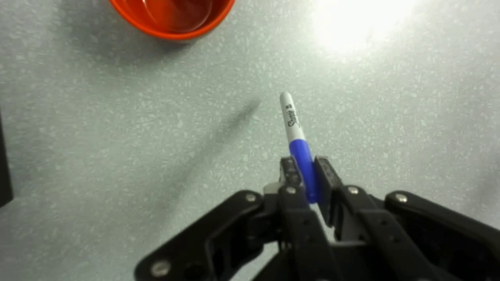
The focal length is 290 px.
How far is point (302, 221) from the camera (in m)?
0.099
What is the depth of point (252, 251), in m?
0.122
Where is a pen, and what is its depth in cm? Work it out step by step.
Location: (300, 148)
Edge pixels: (289, 150), (307, 144)
Apparent span = √((307 − 289)² + (150 − 144)²) = 19 px
Physical span ≈ 1.2 cm
Depth = focal length × physical span ÷ apparent span = 290 × 1.2 ÷ 19 = 18.3 cm
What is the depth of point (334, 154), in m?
0.320
